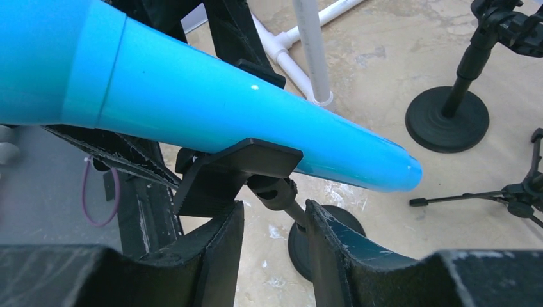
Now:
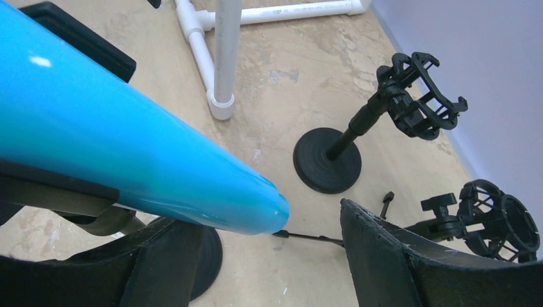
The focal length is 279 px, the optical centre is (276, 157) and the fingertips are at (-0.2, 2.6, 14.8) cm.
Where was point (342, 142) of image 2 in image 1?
[456, 94]
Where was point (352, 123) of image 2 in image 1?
[460, 70]
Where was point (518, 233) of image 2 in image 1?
out of view
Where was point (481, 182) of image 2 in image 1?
out of view
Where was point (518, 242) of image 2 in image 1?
out of view
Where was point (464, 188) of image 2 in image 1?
out of view
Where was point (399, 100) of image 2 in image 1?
[508, 24]
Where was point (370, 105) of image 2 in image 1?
[475, 43]
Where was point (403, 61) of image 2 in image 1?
out of view
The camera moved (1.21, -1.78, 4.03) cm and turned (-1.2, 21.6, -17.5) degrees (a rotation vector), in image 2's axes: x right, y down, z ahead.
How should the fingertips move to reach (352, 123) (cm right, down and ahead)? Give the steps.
Match in image 1: (460, 70)
Lens distortion: small
Without the rotation = (460, 70) rotated by (1.2, -21.6, 17.5) degrees = (351, 114)
Disparity in y = 114 - 123 = -9 px, too small to triangulate
Depth ≈ 33.7 cm
Right of the camera = (x - centre x) × depth / focal length = (352 - 276) × 33.7 / 279 = 9.2 cm
Down from the camera = (y - centre y) × depth / focal length = (123 - 157) × 33.7 / 279 = -4.1 cm
From the fingertips = (right, down, depth) - fingertips = (9.2, -4.1, 33.7) - (-0.2, 2.6, 14.8) = (9.4, -6.7, 18.9) cm
Between the fingers? no
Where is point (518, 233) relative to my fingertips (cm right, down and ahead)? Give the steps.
Match in image 1: out of view, so can't triangulate
Depth ≈ 25.3 cm
Right of the camera ≈ 22.3 cm
Down from the camera ≈ 7.0 cm
From the fingertips = (right, down, depth) - fingertips = (22.3, 7.0, 25.3) - (-0.2, 2.6, 14.8) = (22.5, 4.4, 10.5) cm
Between the fingers? no
